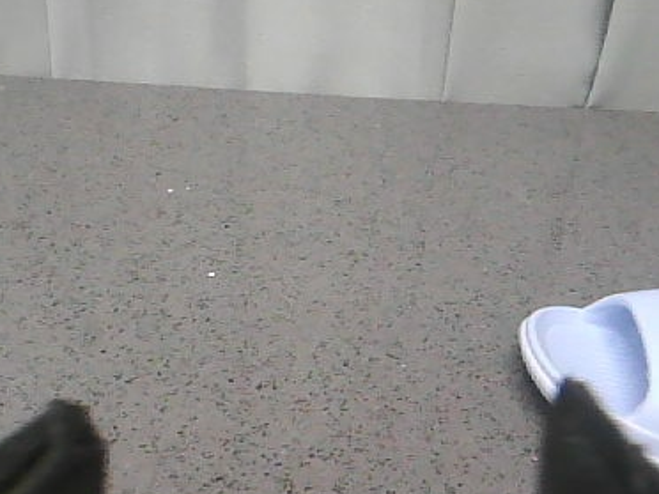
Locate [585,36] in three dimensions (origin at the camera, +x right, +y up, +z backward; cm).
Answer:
(20.0, 16.4, -68.4)

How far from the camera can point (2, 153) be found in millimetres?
605

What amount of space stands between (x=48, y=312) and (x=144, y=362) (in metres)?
0.07

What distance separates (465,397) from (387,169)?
0.24 meters

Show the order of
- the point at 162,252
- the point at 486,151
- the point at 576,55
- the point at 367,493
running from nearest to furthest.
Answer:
the point at 367,493
the point at 162,252
the point at 486,151
the point at 576,55

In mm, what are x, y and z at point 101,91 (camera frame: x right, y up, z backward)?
(-183, 125, -710)

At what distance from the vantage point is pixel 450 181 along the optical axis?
1.953 ft

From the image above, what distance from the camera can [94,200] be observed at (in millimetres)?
553

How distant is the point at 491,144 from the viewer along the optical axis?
65.3cm

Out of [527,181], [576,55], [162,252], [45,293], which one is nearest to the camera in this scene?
[45,293]

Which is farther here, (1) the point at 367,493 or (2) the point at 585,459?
(1) the point at 367,493

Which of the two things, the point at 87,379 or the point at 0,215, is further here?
the point at 0,215

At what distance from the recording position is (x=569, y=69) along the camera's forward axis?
69.8 centimetres

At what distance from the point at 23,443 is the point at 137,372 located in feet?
1.05

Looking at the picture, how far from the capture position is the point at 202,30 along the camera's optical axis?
2.304 feet

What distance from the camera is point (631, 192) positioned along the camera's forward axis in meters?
0.59

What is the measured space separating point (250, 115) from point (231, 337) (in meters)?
0.29

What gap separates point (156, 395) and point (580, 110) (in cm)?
46.3

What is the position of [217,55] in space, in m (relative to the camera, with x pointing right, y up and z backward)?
(-0.091, 0.155, -0.713)

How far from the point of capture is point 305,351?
0.43 m

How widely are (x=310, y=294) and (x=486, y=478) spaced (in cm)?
15.3

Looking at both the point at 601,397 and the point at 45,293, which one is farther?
the point at 45,293

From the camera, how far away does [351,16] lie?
692mm
